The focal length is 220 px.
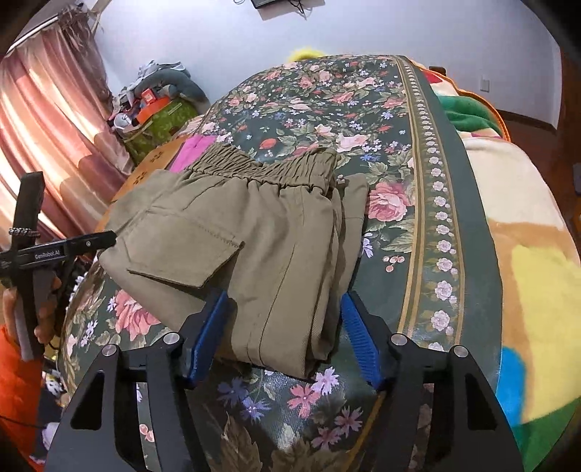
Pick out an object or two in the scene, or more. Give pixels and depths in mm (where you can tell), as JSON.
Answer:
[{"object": "bright fleece blanket", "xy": [526, 254]}, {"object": "dark floral bedspread", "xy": [363, 120], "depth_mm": 342}, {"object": "folded pants", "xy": [254, 232], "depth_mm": 133}, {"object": "green bag", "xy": [163, 123], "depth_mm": 1300}]

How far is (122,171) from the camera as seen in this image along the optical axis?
1.459 metres

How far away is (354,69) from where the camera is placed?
18.39 inches

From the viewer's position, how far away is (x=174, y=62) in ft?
3.926

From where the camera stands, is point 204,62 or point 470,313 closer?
point 470,313

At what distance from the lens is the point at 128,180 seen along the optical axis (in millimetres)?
823

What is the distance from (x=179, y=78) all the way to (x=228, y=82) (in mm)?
395

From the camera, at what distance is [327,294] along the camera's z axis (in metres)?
0.110

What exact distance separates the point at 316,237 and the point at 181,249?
0.082 metres

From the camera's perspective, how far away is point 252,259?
12.3cm

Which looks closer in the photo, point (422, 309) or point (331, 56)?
point (422, 309)

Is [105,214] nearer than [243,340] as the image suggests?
No

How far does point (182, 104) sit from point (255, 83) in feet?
3.806

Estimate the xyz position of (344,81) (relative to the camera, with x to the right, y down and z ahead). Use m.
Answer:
(0.163, -0.435, 0.486)

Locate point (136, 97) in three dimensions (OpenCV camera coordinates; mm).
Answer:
(-1222, -1185, 1264)

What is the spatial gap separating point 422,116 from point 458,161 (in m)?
0.145

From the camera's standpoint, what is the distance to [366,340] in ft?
0.247

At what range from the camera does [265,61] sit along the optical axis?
118.5 cm
